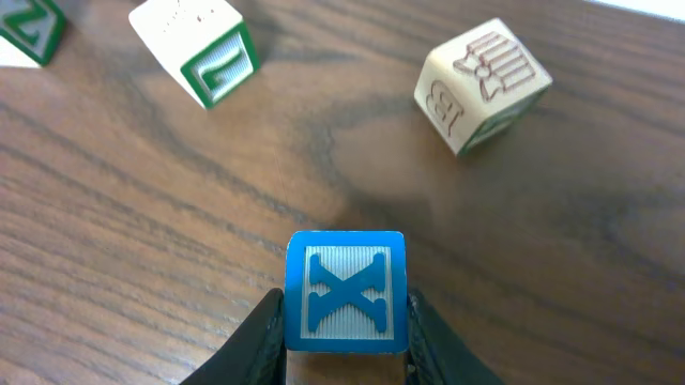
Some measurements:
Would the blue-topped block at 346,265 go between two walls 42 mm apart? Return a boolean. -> True
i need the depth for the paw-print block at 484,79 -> I'd estimate 111 mm.
